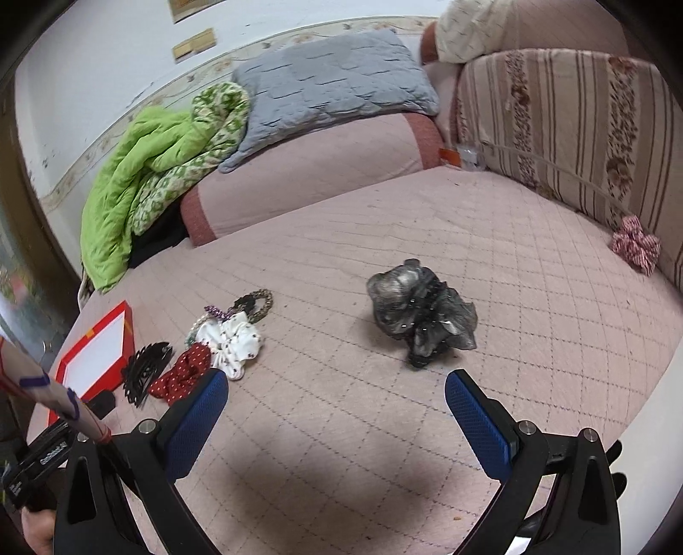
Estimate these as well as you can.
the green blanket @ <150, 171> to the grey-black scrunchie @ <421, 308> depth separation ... 419 millimeters.
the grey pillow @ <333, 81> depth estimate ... 557 millimeters.
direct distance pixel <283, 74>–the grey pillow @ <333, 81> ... 151 millimeters.
